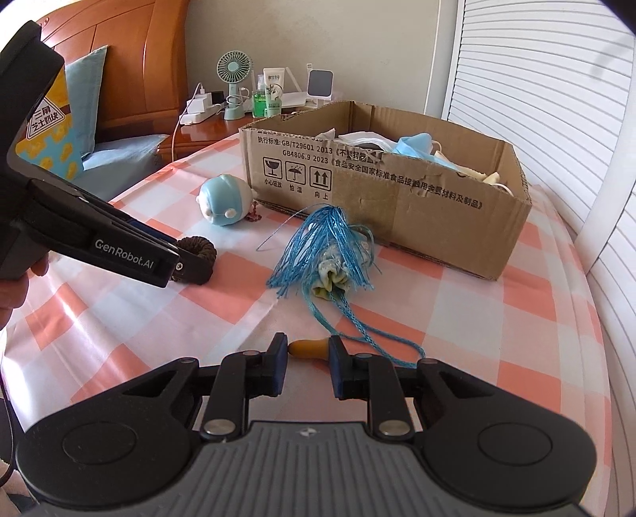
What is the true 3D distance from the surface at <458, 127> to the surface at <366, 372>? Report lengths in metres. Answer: 0.399
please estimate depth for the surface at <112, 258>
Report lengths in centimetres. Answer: 10.6
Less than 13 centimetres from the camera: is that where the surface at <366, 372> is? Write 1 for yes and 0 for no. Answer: 1
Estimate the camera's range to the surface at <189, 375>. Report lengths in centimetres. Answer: 7.9
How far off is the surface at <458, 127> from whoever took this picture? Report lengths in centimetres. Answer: 34.7
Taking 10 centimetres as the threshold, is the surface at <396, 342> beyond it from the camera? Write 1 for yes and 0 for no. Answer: 1
